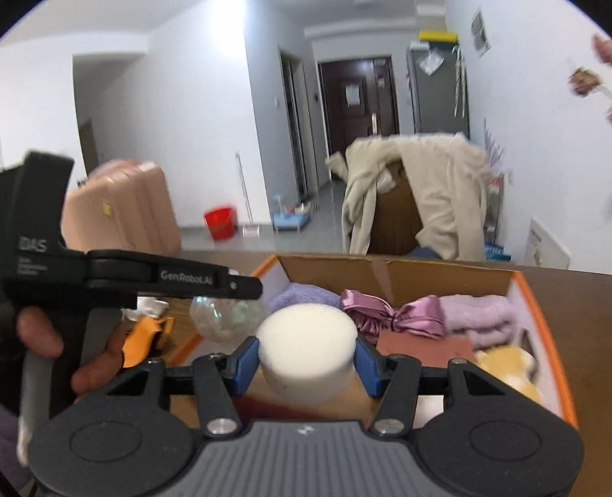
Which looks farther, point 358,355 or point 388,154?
point 388,154

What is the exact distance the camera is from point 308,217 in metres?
3.001

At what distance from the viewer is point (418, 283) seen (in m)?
0.339

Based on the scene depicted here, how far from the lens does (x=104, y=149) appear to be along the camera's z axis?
2.955 m

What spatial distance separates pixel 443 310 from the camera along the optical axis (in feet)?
0.932

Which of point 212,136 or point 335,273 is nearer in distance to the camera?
point 335,273

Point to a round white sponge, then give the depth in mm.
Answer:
(308,355), 120 mm

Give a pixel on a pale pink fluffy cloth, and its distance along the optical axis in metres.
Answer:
(477, 313), 0.270 metres

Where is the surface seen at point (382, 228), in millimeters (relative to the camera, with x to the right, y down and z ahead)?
(260, -162, 960)

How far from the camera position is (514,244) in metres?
1.266

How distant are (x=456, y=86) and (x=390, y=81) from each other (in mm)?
1913

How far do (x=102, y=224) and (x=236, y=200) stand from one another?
249.2 cm

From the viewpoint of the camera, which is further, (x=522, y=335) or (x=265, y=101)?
(x=265, y=101)

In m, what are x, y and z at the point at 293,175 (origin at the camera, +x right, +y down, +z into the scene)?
(-0.174, -1.203, 3.289)

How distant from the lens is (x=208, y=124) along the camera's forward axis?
2.437m

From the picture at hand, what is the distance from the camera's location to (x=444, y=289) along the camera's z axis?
0.326 meters

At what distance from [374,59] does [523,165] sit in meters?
3.539

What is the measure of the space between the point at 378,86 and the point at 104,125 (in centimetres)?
404.4

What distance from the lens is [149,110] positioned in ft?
8.213
